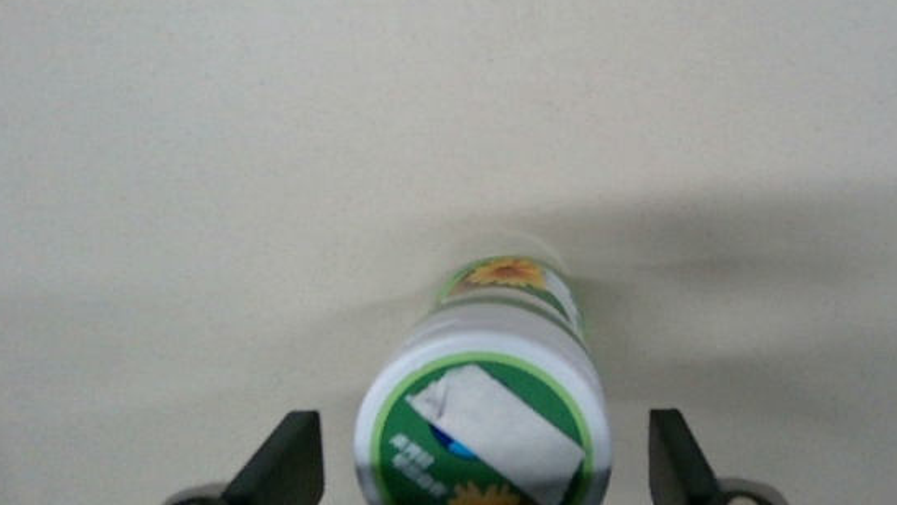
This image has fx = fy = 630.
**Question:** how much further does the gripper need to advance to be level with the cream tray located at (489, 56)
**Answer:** around 6.1 centimetres

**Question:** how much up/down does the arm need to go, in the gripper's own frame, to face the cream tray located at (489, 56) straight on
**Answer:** 9.4 centimetres up

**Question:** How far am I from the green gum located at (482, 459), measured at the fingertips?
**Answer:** around 2.4 centimetres

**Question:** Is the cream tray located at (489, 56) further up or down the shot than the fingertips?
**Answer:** up

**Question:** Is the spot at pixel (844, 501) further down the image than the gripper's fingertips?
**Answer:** yes

